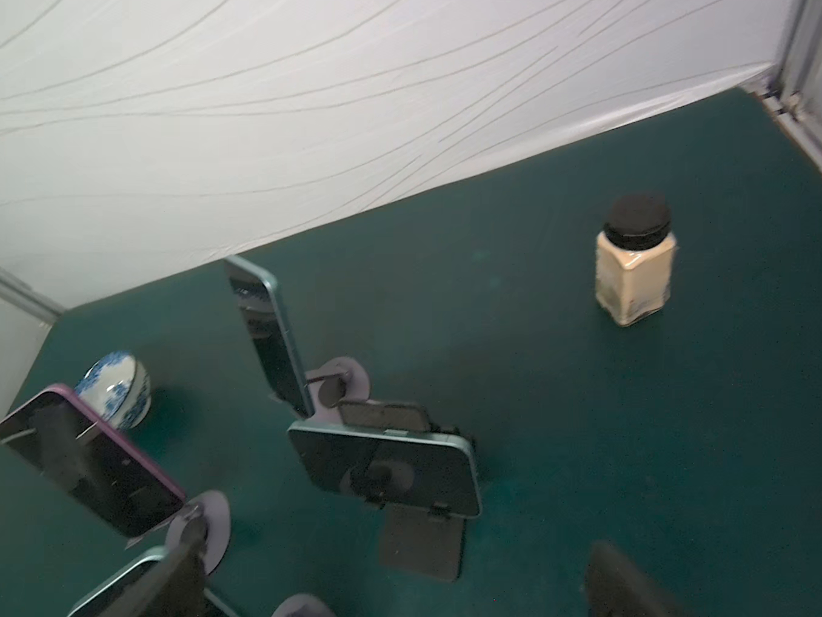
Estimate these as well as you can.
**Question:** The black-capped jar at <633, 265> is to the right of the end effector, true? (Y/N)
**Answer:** Y

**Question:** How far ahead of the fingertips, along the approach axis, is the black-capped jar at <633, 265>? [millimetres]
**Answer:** It's 226 millimetres.

